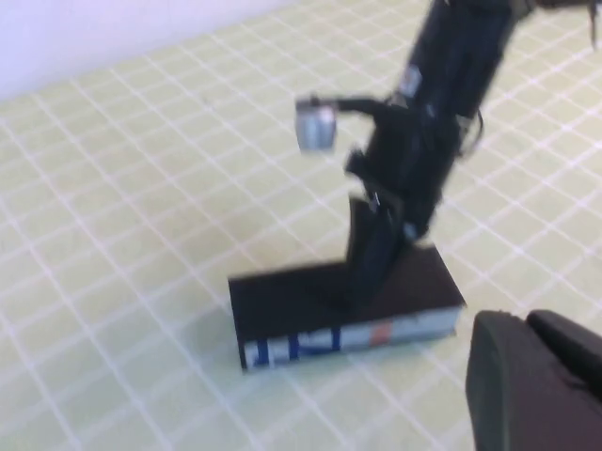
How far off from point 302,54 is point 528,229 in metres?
0.377

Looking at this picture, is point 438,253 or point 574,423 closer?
point 574,423

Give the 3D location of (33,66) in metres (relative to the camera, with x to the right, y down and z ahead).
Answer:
(-0.310, -0.197, 0.672)

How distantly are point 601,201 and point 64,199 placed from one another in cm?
52.1

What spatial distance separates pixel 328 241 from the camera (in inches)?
20.57

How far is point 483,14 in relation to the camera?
12.50 inches

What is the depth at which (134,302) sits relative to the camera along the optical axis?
1.566 feet

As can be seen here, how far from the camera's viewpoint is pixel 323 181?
0.578m

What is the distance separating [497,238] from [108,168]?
1.285 ft

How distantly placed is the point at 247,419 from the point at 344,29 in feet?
1.886

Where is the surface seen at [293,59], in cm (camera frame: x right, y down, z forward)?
(-0.5, -22.6, 73.6)

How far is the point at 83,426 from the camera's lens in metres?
0.406

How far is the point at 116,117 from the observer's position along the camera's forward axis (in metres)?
0.652

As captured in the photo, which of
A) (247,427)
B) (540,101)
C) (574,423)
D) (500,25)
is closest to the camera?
(574,423)

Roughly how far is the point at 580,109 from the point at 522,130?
0.274 ft

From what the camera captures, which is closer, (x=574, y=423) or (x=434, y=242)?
(x=574, y=423)

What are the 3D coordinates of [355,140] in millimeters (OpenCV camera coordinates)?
(63, -103, 624)

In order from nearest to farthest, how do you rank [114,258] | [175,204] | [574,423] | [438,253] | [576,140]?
[574,423] < [438,253] < [114,258] < [175,204] < [576,140]

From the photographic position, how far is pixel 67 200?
1.837 feet

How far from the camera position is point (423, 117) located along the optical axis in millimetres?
338

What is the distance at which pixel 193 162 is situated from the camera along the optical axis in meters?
0.599

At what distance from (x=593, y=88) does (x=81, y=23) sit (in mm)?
610
